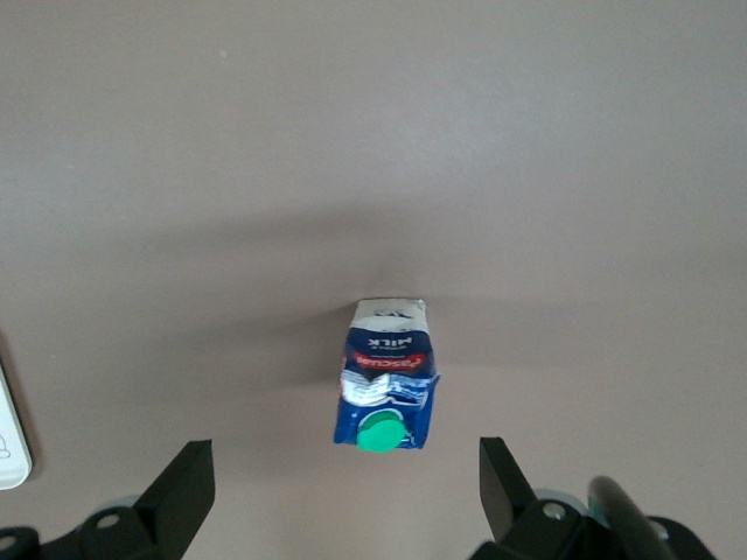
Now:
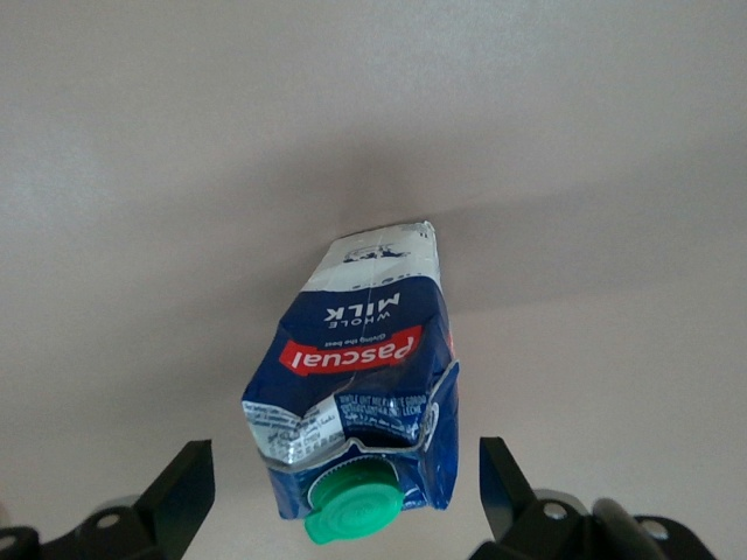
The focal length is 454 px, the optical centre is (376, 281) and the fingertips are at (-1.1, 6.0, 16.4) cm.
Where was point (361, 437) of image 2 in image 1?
[394, 396]
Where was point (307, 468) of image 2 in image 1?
[368, 405]
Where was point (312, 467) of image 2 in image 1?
[370, 405]
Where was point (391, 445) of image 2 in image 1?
[408, 401]
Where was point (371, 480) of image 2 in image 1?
[394, 419]
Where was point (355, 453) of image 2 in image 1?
[389, 404]
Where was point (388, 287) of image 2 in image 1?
[403, 333]
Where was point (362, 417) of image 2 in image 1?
[398, 386]
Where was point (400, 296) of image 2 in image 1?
[412, 339]
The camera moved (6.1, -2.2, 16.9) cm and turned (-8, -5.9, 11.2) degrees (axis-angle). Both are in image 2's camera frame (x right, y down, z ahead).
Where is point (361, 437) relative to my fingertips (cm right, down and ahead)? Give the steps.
In image 1: (394, 396)
Lens distortion: small
Corrected for the turn = (394, 396) rotated by (8, 5.9, -11.2) degrees = (456, 322)
Parallax in y = 322 - 437 = -115 px
Pixels from centre = 322 - 281 = 41 px
Depth = (focal length * move down - pixels from centre * move ahead) / parallax = (454 * (-2.2) - 41 * 16.9) / (-115) = (-998.8 - 692.9) / (-115) = -1691.7 / (-115) = 14.7 cm
Right of the camera = (x - centre x) * depth / focal length = (361 - 376) * 14.7 / 454 = -0.5 cm
Down from the camera = (y - centre y) * depth / focal length = (437 - 281) * 14.7 / 454 = 5.1 cm
Offset = (right, down, depth) - fingertips = (-0.5, 5.1, 14.7) - (-1.1, 6.0, 16.4) = (0.6, -0.9, -1.7) cm
Between the fingers? maybe
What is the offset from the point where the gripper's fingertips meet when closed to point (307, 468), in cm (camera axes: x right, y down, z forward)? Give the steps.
In image 1: (368, 405)
Lens distortion: small
Corrected for the turn = (368, 405) rotated by (8, 5.9, -11.2) degrees = (432, 335)
Parallax in y = 335 - 468 = -133 px
Pixels from centre = 335 - 281 = 54 px
Depth = (focal length * move down - pixels from centre * move ahead) / parallax = (454 * (-2.2) - 54 * 16.9) / (-133) = (-998.8 - 912.6) / (-133) = -1911.4 / (-133) = 14.4 cm
Right of the camera = (x - centre x) * depth / focal length = (307 - 376) * 14.4 / 454 = -2.2 cm
Down from the camera = (y - centre y) * depth / focal length = (468 - 281) * 14.4 / 454 = 5.9 cm
Offset = (right, down, depth) - fingertips = (-2.2, 5.9, 14.4) - (-1.1, 6.0, 16.4) = (-1.1, -0.1, -2.0) cm
Between the fingers? yes
